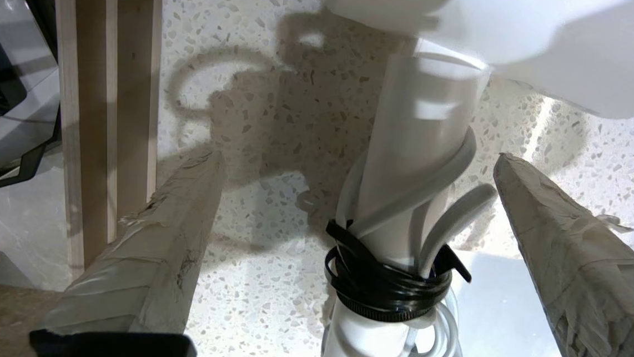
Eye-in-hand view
more remote of the spot at (20, 43) and the spot at (259, 138) ... The spot at (20, 43)
the spot at (222, 62)–the spot at (33, 2) distance ... 83 cm
distance between the spot at (11, 218) and the spot at (20, 43) ... 64 cm
depth of the spot at (33, 2) ... 76 cm
distance camera to the spot at (18, 49) ... 76 cm
additional distance the spot at (11, 218) beyond the spot at (222, 62) ... 94 cm
depth to the spot at (209, 42) ... 19 cm
